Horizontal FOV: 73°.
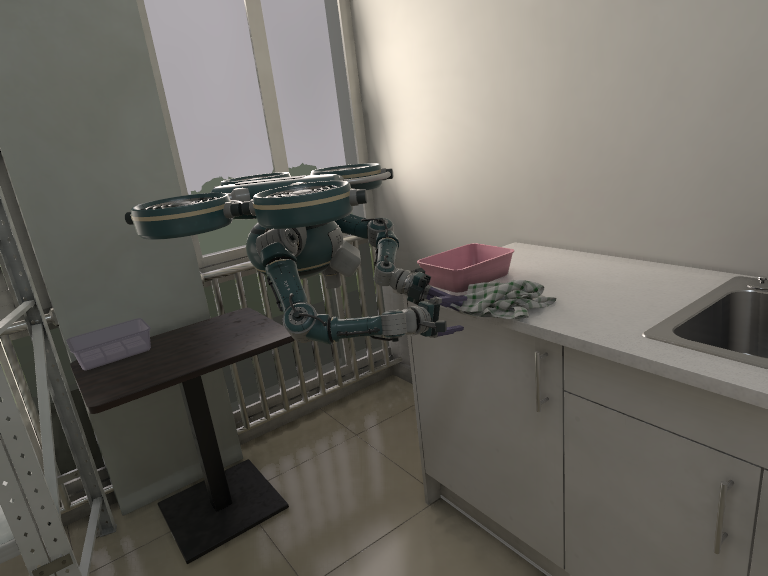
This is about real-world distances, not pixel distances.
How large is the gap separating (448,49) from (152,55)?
45.51 inches

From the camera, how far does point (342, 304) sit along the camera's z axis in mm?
2748

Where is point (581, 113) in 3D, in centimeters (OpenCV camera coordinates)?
(64.1, -56.6, 167.1)

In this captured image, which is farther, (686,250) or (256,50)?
(256,50)

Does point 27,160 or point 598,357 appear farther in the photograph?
point 27,160

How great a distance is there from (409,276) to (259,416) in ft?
4.854

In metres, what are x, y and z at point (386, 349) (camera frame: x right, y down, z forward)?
(0.014, 0.341, 2.854)

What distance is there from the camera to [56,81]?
172.7cm

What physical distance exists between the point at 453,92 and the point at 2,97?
157.6 cm

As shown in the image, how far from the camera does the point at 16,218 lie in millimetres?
1819

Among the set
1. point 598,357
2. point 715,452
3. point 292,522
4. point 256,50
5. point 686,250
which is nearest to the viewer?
point 715,452

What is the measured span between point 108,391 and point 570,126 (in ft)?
5.638

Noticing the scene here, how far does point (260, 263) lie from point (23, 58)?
1075 millimetres

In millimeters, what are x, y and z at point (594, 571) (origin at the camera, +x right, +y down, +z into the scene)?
(562, 758, 1376)

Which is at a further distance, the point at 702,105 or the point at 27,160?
the point at 27,160

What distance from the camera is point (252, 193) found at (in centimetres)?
147.2

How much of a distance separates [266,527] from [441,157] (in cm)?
166.5

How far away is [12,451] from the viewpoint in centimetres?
139.2

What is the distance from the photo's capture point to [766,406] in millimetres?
885

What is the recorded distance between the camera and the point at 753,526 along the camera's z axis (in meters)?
1.001

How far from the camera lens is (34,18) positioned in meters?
1.662

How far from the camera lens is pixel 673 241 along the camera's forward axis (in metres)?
1.548

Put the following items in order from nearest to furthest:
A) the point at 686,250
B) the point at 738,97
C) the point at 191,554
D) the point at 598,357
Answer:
the point at 598,357 → the point at 738,97 → the point at 686,250 → the point at 191,554
